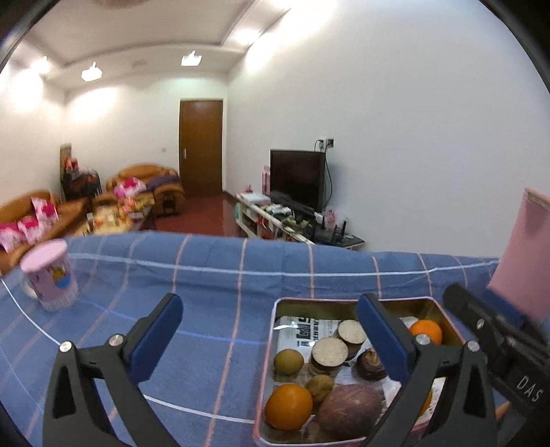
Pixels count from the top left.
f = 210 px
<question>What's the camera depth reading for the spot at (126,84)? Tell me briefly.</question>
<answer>2.57 meters or so.</answer>
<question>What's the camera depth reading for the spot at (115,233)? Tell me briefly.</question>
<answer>It's roughly 0.31 meters from the lens.</answer>
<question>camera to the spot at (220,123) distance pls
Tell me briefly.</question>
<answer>That's 3.80 meters.</answer>
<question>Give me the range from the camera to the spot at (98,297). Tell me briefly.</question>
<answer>About 0.23 meters.</answer>
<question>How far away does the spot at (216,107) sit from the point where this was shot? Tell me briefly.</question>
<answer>It's 3.63 meters away.</answer>
